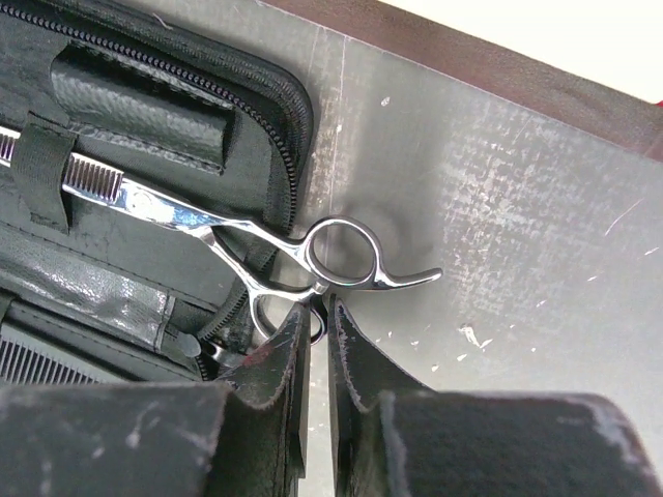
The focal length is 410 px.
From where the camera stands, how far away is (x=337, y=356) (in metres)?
0.09

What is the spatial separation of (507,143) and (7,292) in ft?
0.66

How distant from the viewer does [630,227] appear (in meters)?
0.12

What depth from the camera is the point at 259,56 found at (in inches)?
4.73

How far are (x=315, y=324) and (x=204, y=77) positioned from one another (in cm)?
7.5

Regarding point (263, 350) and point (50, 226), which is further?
point (50, 226)

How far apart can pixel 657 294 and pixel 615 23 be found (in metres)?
0.08

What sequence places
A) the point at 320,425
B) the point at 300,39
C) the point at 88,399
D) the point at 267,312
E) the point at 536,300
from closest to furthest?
the point at 88,399 → the point at 320,425 → the point at 300,39 → the point at 536,300 → the point at 267,312

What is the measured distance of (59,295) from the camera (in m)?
0.17

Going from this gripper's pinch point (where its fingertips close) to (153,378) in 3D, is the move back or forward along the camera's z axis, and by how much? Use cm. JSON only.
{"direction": "forward", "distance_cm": 2.0}

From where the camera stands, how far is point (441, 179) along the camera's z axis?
12.6 cm

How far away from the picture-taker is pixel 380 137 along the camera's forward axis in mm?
124

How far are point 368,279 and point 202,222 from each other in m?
0.06

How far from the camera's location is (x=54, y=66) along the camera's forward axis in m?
0.12

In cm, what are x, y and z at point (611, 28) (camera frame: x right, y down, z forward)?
(6.8, -5.4, 9.7)

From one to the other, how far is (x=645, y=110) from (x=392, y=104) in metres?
0.07

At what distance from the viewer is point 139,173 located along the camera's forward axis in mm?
135

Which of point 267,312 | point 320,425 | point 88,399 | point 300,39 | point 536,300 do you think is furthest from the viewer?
point 267,312

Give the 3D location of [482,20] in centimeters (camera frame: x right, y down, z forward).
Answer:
(3.8, -5.9, 10.2)

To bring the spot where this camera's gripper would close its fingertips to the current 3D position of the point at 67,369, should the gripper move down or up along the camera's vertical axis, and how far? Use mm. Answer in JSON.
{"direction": "down", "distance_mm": 30}

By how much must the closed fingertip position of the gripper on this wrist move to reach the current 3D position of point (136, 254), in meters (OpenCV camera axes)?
(-0.070, -0.019, 0.003)

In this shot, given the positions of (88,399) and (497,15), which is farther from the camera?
(497,15)

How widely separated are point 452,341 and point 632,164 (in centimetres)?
8.0

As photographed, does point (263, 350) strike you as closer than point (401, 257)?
Yes

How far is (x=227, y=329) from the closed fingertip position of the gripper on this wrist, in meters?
0.04

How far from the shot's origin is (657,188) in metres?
0.12

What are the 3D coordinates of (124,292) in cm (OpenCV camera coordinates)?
(-8.2, 1.6, 16.0)
